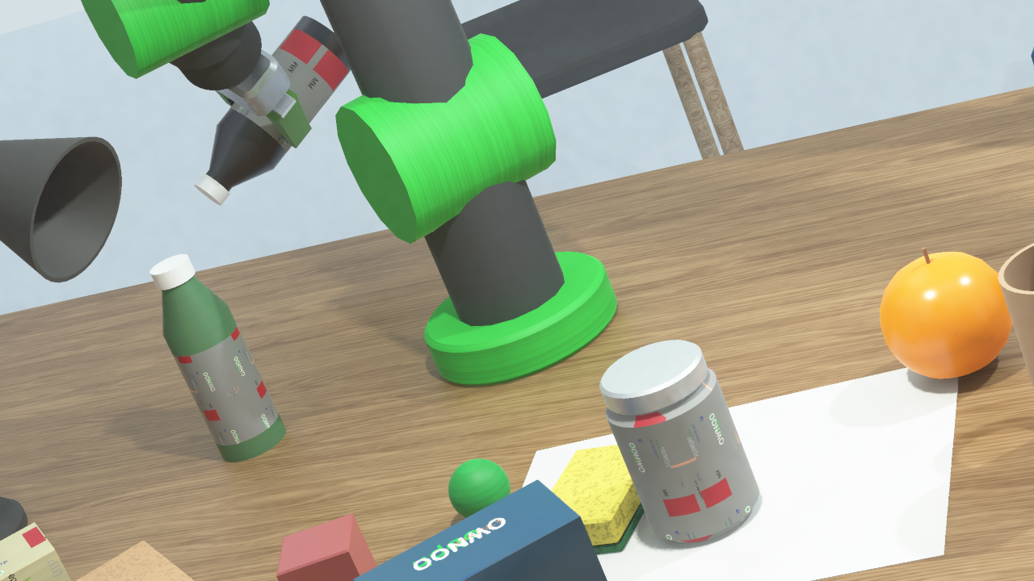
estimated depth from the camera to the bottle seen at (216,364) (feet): 5.3
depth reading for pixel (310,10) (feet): 19.1
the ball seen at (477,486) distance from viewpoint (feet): 4.6
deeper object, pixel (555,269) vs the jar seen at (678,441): pixel (555,269)
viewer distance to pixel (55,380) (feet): 6.5
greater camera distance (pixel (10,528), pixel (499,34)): pixel (499,34)
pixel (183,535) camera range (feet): 5.2
